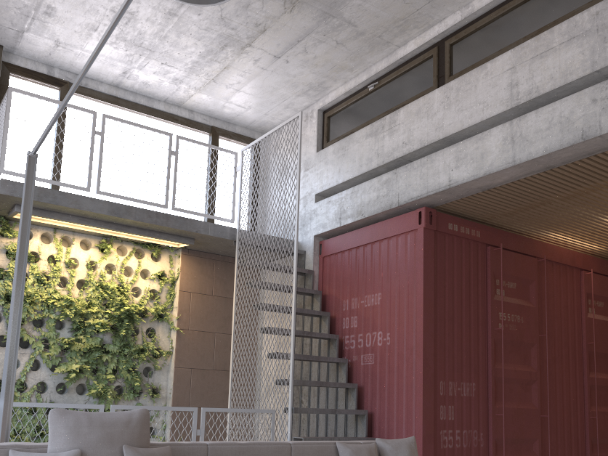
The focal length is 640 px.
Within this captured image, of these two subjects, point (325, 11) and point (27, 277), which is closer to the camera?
point (325, 11)

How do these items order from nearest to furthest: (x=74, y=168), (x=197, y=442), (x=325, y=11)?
(x=197, y=442)
(x=325, y=11)
(x=74, y=168)

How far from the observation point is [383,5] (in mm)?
6866

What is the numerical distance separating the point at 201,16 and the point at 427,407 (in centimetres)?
476

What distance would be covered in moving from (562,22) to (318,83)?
3.37 meters

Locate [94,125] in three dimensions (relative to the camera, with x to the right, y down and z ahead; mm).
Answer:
(-2333, -1115, 7347)

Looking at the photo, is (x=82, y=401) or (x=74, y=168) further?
(x=74, y=168)

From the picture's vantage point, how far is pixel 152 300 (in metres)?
8.31

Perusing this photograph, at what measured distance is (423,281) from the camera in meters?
6.65

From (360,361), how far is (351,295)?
32.7 inches

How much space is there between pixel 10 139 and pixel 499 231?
19.3 ft

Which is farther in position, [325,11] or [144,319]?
[144,319]

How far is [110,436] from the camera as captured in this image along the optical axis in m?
3.32

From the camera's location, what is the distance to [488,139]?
6.17m

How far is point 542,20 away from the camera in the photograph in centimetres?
607

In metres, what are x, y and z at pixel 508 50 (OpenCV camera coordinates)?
(1.94, -1.66, 6.29)

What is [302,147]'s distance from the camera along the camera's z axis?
897 centimetres

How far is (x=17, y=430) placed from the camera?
699 cm

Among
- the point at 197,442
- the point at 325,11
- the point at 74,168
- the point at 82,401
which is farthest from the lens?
the point at 74,168

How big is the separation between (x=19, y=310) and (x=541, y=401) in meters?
5.92

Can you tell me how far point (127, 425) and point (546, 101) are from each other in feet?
15.0

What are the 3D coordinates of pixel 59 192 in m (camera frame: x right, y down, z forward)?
(-2.61, -0.37, 6.96)

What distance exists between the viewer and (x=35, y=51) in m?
7.98
